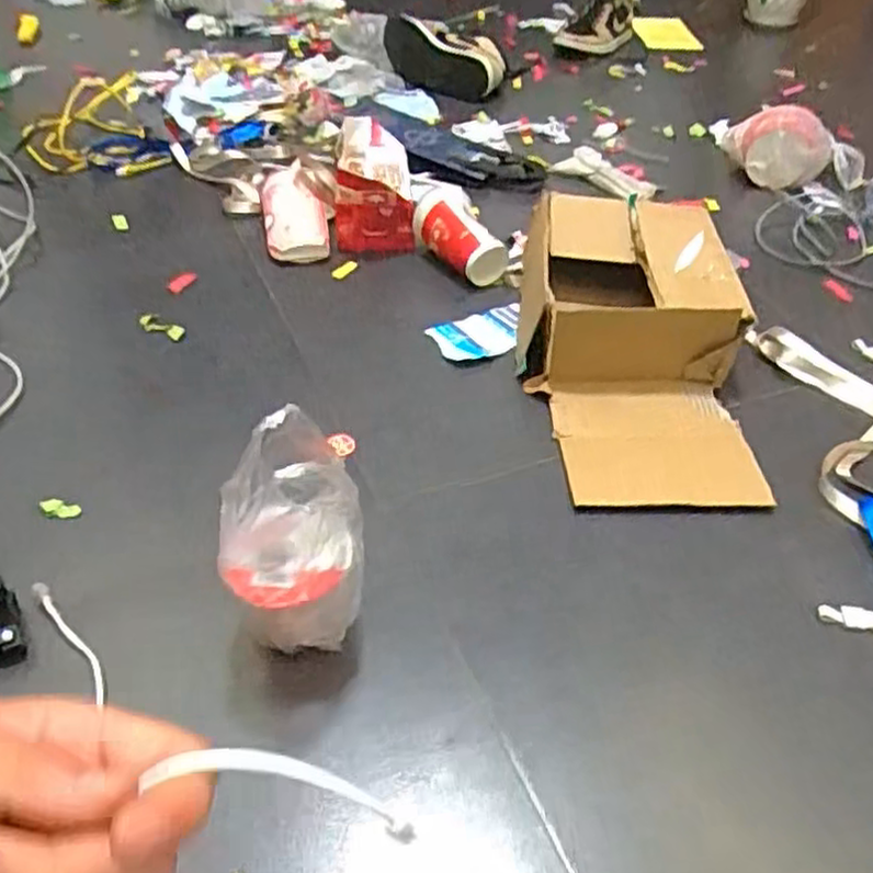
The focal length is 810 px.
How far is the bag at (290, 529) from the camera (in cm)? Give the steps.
Opposite edges: (292, 404), (292, 653)
Physical size: about 18.1 cm
Size in pixels = 653 - 404 = 249 px
Depth = focal length * physical size / size in pixels = 810 * 18.1 / 249 = 58.9 cm
